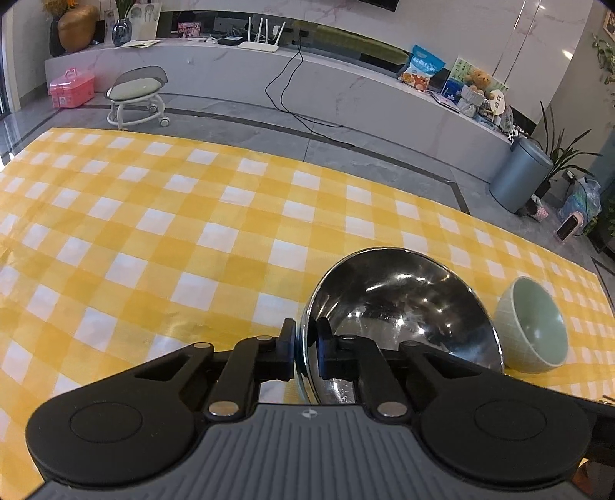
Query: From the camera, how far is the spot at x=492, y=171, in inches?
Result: 56.9 in.
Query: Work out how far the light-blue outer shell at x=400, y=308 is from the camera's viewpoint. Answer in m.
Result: 0.185 m.
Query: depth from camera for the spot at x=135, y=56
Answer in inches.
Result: 43.8 in.
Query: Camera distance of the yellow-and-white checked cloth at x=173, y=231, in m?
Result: 0.235 m.
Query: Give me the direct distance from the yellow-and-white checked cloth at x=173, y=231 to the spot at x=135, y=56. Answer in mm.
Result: 1665 mm.
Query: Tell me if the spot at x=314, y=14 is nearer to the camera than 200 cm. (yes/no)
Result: Yes.
